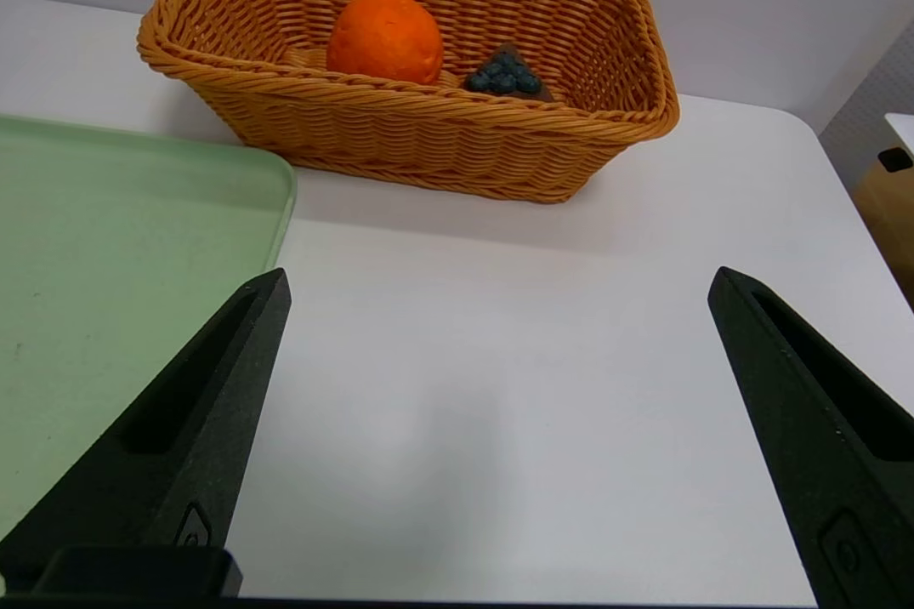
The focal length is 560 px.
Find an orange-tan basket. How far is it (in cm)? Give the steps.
Pixel: (412, 145)
Endpoints: (205, 102), (678, 102)
Apparent span = 678 - 205 = 473 px
True span ≈ 26.8 cm
Distance = focal length · true span / apparent span = 560 · 26.8 / 473 = 31.7 cm
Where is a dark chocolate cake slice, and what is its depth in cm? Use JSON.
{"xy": [508, 79], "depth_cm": 34.6}
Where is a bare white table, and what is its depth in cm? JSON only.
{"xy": [496, 383], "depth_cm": 28.9}
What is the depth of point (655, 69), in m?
0.327
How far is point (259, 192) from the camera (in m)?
0.348
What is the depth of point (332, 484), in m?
0.245
